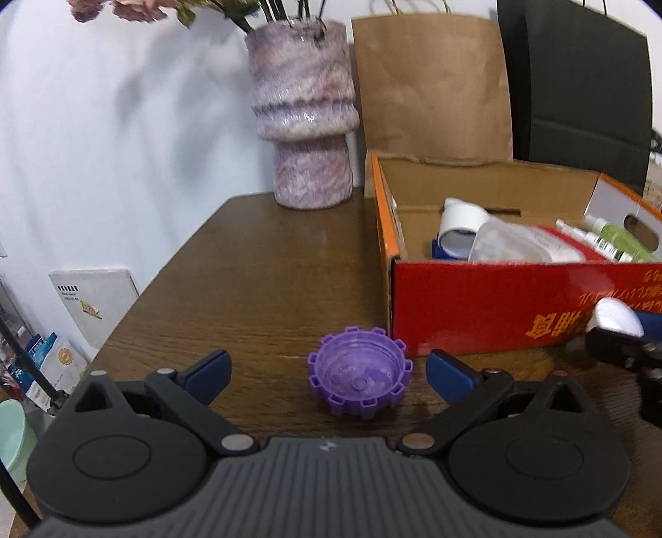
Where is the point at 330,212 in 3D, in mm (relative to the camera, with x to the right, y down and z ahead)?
(2, -81, 383)

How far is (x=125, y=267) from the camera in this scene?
65.3cm

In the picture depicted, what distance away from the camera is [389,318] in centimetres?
16.6

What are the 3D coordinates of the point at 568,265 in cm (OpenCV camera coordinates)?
(12.8, -0.6, 12.8)

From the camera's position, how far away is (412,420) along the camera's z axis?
0.485ft

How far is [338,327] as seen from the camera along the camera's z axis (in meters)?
0.21

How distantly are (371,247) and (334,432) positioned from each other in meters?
0.19

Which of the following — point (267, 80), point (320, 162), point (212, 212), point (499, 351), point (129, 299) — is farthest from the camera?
point (129, 299)

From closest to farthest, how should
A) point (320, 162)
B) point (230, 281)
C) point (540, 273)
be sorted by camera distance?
point (540, 273), point (230, 281), point (320, 162)

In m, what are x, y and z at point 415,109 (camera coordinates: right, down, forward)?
(0.113, -0.217, 0.350)

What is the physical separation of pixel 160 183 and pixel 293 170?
12.71 inches

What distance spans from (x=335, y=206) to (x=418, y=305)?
265 mm

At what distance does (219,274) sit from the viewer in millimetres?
287

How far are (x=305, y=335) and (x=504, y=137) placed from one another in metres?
0.36

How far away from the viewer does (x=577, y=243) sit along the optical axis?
8.52 inches

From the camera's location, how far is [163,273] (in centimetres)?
30.1

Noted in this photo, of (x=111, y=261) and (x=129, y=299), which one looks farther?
(x=129, y=299)

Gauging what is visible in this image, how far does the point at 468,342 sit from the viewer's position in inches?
6.60

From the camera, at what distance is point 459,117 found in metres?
0.34

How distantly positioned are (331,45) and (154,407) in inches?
14.57

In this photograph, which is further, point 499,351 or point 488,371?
point 499,351

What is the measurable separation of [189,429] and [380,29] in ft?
1.49

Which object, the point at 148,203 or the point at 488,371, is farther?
the point at 148,203
